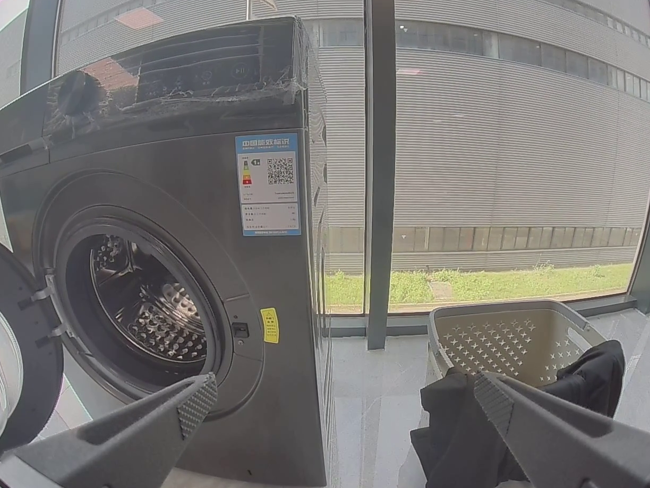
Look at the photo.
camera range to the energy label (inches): 10.9
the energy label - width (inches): 2.6
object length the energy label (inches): 4.3
